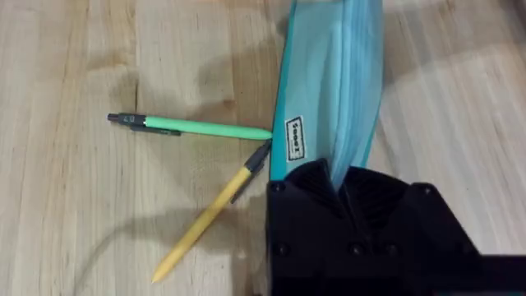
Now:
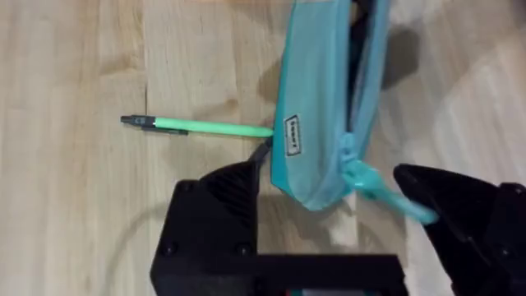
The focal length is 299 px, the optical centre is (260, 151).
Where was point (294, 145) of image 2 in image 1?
[297, 148]
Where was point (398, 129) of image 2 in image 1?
[400, 134]
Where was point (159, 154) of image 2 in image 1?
[148, 155]
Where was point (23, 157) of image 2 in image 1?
out of view
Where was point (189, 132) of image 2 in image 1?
[182, 133]
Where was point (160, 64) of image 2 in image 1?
[153, 61]
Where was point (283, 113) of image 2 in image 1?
[284, 114]
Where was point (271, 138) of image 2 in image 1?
[270, 141]
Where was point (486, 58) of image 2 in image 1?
[484, 67]
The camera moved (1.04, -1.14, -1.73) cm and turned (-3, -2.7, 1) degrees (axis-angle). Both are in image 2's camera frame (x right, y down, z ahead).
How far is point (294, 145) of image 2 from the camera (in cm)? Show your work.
In image 1: (297, 148)
Lens distortion: small
Corrected for the turn = (297, 148) rotated by (3, 2.7, -1) degrees = (311, 131)
Disparity in x = 311 - 294 = 17 px
Pixels from centre = 311 - 260 = 51 px
Depth = (focal length × move right - pixels from centre × move ahead) / disparity = (299 × 1.04 - 51 × (-1.73)) / 17 = (310.96 - (-88.23)) / 17 = 399.19 / 17 = 23.5 cm
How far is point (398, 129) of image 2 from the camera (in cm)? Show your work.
In image 1: (400, 134)
Lens distortion: small
Corrected for the turn = (400, 134) rotated by (3, 2.7, -1) degrees = (418, 115)
Disparity in x = 418 - 398 = 20 px
Pixels from centre = 418 - 260 = 158 px
Depth = (focal length × move right - pixels from centre × move ahead) / disparity = (299 × 1.04 - 158 × (-1.73)) / 20 = (310.96 - (-273.34)) / 20 = 584.3 / 20 = 29.2 cm
